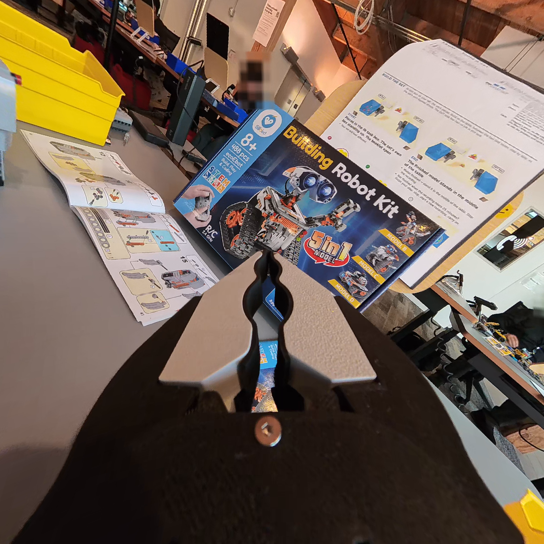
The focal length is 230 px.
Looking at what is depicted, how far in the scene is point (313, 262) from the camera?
0.993 ft

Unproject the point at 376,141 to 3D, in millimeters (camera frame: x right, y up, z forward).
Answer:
(172, 213, 373)

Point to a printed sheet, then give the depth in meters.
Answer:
(435, 153), 0.345 meters

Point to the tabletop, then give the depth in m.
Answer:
(44, 279), 0.200 m

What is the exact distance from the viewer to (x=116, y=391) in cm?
6.2

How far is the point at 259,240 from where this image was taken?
12.83 inches

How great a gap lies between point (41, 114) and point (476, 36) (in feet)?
18.146

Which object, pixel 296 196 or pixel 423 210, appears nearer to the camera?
pixel 296 196

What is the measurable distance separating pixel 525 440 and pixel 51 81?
3509mm

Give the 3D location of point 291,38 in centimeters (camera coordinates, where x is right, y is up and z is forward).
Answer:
(41.6, 500.3, 488.8)

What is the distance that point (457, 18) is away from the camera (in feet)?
11.013

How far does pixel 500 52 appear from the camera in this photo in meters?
3.024

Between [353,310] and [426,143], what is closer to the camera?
[353,310]

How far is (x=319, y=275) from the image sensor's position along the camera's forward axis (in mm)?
299

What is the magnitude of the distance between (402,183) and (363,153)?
8.1 cm

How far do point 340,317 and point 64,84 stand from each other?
50.7 cm

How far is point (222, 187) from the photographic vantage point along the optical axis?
35.2cm

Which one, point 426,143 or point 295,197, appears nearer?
point 295,197

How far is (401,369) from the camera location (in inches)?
2.63
